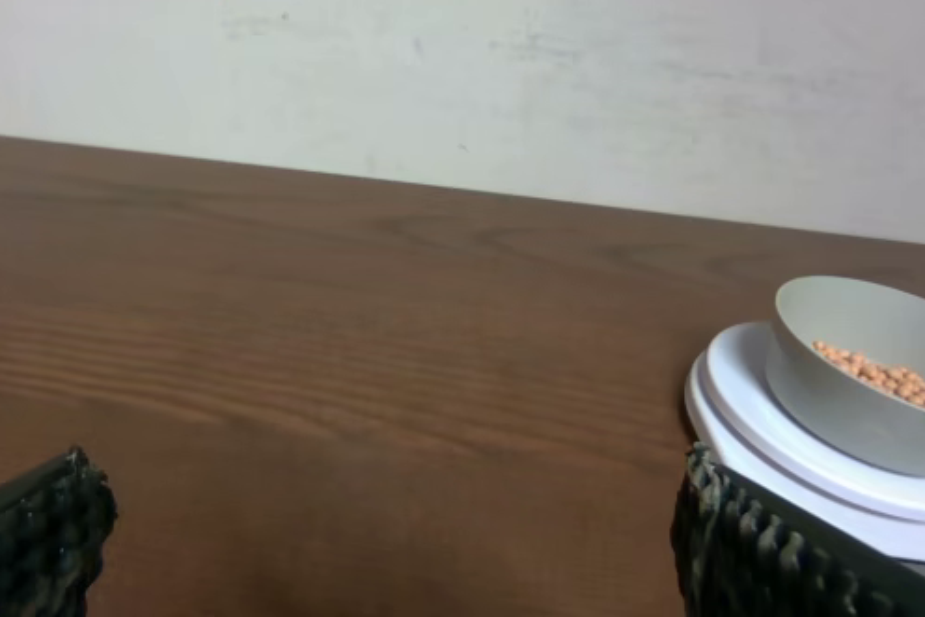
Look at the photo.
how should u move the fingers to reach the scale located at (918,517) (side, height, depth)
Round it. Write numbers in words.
Nine inches to the right, six inches down, five inches forward
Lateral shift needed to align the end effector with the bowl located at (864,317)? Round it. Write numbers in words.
Ten inches to the right
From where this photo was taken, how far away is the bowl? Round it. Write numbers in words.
Thirteen inches
